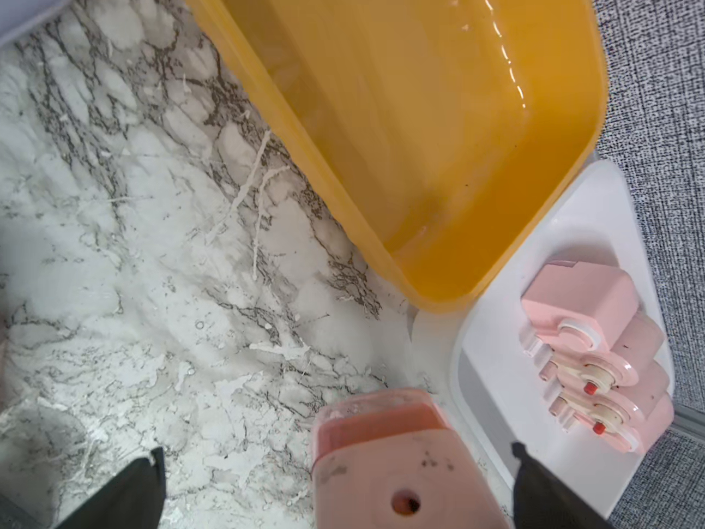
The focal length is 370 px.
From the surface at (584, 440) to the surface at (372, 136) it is 17.7 inches.
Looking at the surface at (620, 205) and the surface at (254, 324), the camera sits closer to the surface at (254, 324).
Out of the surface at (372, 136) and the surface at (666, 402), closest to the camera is the surface at (372, 136).
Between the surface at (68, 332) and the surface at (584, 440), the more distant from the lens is the surface at (584, 440).
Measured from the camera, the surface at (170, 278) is 8.8 inches away.
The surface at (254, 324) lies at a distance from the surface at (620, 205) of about 14.1 inches.
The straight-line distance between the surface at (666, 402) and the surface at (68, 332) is 21.7 inches.
